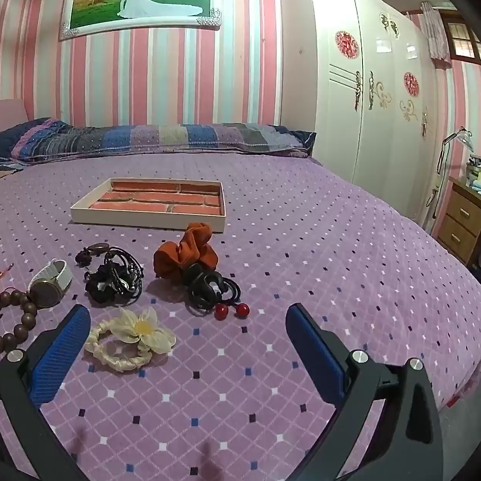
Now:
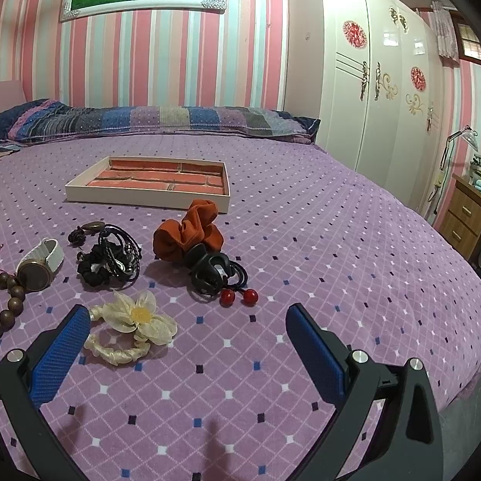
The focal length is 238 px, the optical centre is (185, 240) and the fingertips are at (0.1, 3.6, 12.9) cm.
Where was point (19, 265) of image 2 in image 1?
[31, 284]
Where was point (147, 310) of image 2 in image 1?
[149, 324]
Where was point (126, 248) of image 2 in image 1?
[129, 268]
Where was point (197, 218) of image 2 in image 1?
[193, 239]
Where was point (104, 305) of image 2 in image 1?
[111, 320]
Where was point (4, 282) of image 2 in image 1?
[17, 299]
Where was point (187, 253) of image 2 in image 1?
[185, 272]
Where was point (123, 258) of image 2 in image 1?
[127, 277]
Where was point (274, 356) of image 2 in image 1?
[264, 363]
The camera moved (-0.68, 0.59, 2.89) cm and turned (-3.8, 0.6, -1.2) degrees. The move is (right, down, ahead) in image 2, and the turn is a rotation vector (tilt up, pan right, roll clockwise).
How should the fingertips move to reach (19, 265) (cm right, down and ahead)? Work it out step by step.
Match in image 1: (31, 284)
Lens distortion: too large to triangulate
Estimated depth: about 23.1 cm
Right of the camera: about -19.7 cm
Down from the camera: about 3.0 cm
Offset = (right, down, depth) - fingertips = (-19.7, 3.0, 23.1) - (0.1, 3.6, 12.9) = (-19.8, -0.6, 10.2) cm
Would the fingertips close on that exact spot? no
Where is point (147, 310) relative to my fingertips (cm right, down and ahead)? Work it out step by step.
Match in image 1: (149, 324)
Lens distortion: small
With the camera's turn undone = (149, 324) rotated by (3.8, -0.6, 1.2) degrees = (146, 306)
Disparity in y = 306 - 310 = -4 px, too small to triangulate
Estimated depth: about 21.0 cm
Right of the camera: about -3.4 cm
Down from the camera: about 6.5 cm
Offset = (right, down, depth) - fingertips = (-3.4, 6.5, 21.0) - (0.1, 3.6, 12.9) = (-3.5, 2.9, 8.1) cm
Would the fingertips close on that exact spot? no
